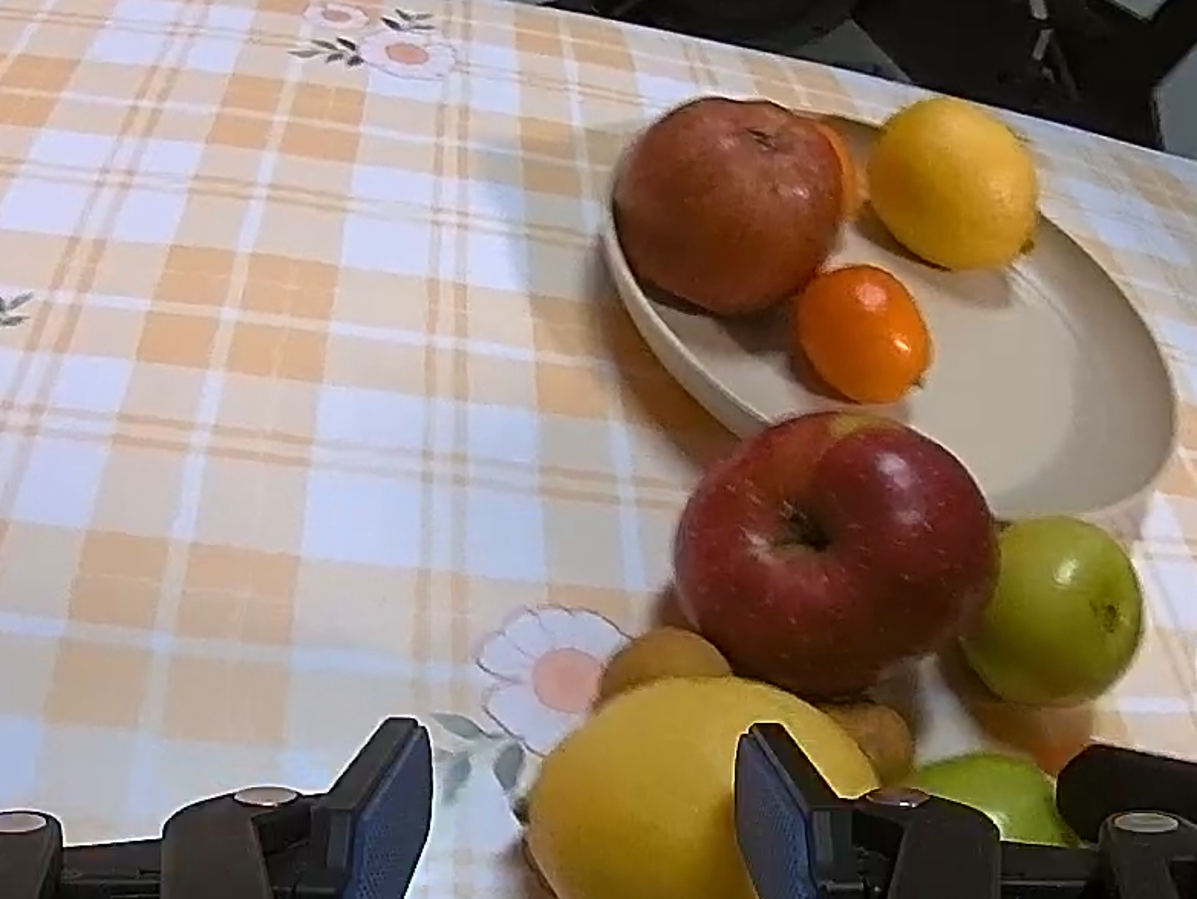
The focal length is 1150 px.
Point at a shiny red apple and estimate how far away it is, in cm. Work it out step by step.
Position in the image: (833, 549)
Edges: (694, 625), (968, 472)
Span in pixels = sqrt((968 - 694)^2 + (625 - 472)^2) = 314 px
True span: about 6.5 cm
Depth = focal length * true span / span in pixels = 1150 * 6.5 / 314 = 23.8 cm
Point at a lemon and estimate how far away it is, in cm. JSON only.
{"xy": [629, 832], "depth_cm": 17.6}
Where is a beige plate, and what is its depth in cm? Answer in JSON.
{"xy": [1046, 389], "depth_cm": 36.2}
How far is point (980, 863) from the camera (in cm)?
9.1
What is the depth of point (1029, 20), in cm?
110.2
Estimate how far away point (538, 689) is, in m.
0.242
